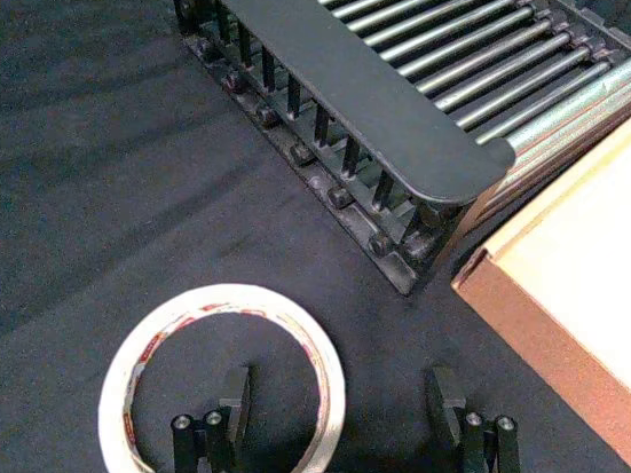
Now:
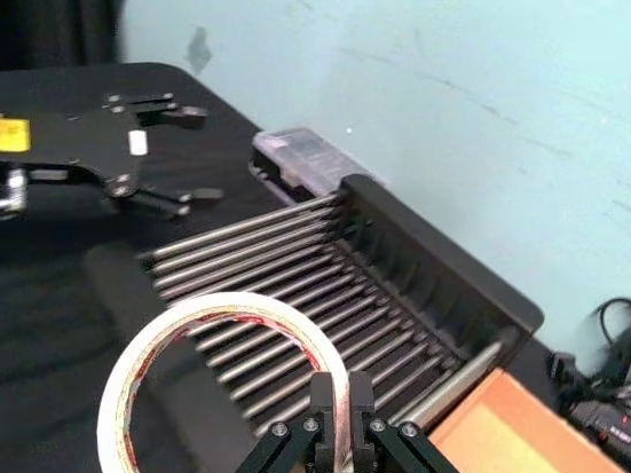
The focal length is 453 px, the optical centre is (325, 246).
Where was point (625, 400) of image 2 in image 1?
out of view
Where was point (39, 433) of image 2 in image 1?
[121, 145]
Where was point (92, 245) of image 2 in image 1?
out of view
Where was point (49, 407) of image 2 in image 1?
[127, 121]
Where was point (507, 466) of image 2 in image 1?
out of view
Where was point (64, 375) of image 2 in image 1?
[138, 89]
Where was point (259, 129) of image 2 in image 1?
out of view
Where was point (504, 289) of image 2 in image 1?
out of view
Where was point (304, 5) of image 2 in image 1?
out of view
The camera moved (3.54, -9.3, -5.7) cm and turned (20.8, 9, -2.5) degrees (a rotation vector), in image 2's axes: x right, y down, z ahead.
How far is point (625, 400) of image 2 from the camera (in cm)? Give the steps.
Same point in image 1: out of view, so can't triangulate
Depth by eye ≈ 34.7 cm
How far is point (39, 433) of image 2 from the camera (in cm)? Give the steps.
Same point in image 1: (121, 145)
Lens distortion: small
Without the rotation = (121, 145) rotated by (-20.8, -9, 2.5) degrees = (34, 299)
Parallax in y = 299 - 433 = -134 px
Pixels from centre = 299 - 246 = 53 px
Depth = (focal length · move down - pixels from centre · move ahead) / parallax = (453 · (-9.3) - 53 · (-5.7)) / (-134) = (-4212.9 - (-302.1)) / (-134) = -3910.8 / (-134) = 29.2 cm
